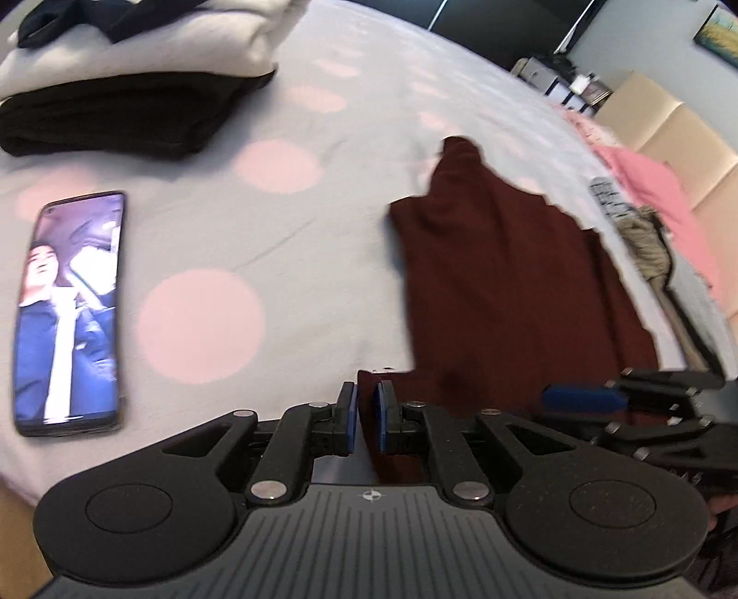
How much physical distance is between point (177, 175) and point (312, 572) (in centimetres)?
26.1

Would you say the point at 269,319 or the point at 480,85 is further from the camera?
the point at 480,85

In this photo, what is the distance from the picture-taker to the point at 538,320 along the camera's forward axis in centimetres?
27.9

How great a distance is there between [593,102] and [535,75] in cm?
39.1

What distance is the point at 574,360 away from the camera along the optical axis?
276mm

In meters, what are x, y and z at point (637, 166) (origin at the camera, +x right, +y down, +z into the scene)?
(0.980, -0.520, 0.906)

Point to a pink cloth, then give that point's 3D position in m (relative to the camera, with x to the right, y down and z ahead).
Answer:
(655, 184), at (1.015, -0.439, 0.858)

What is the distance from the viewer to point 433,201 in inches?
11.09

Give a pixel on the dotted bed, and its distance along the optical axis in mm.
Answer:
[300, 208], 242 mm

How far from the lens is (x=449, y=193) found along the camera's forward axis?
308mm

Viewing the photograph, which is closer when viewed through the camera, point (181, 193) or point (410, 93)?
point (181, 193)

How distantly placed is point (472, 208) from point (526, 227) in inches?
3.47

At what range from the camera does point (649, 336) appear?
1.224 feet

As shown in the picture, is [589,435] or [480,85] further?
[480,85]

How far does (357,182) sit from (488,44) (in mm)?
2472

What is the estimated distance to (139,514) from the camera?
0.143 ft

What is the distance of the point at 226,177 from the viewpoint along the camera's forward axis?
9.09 inches

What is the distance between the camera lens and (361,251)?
244 mm

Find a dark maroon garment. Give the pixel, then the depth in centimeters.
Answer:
(508, 277), 28.6 centimeters

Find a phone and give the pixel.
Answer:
(69, 314)

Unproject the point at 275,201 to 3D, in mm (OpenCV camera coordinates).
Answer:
(-70, -78, 237)
